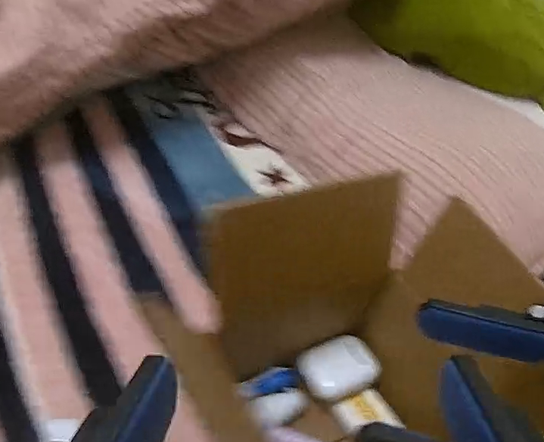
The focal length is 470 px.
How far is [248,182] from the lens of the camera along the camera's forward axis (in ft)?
1.606

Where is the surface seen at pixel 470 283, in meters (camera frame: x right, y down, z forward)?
(0.118, 0.037, 0.257)

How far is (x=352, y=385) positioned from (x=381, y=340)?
4.0 cm

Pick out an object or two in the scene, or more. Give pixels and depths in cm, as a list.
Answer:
- green plush (470, 31): 53.8 cm
- white earbud case (337, 368): 31.4 cm

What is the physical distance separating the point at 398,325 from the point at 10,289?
30.5 cm

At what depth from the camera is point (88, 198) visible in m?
0.424

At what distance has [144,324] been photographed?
348 millimetres

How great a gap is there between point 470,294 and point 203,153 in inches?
13.32

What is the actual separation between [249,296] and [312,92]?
338 mm

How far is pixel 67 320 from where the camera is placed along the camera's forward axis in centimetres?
33.2

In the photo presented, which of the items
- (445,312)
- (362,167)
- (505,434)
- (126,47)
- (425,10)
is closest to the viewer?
(505,434)

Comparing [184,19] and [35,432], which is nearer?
[35,432]

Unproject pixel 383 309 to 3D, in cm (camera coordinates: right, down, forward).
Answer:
(7.8, 6.2, 31.6)

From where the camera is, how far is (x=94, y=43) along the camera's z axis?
394mm

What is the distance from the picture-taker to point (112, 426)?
9.0 centimetres

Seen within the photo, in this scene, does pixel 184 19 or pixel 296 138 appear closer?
pixel 184 19

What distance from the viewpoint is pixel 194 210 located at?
1.464ft

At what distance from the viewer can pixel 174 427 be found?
296 mm
